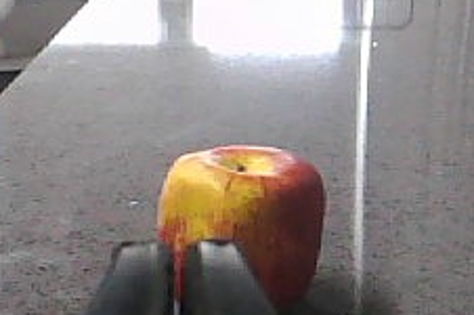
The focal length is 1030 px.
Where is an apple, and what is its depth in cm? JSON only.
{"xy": [242, 223], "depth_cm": 39.9}
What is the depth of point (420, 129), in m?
0.679
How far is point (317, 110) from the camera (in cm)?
72.4
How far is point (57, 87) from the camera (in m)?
0.790
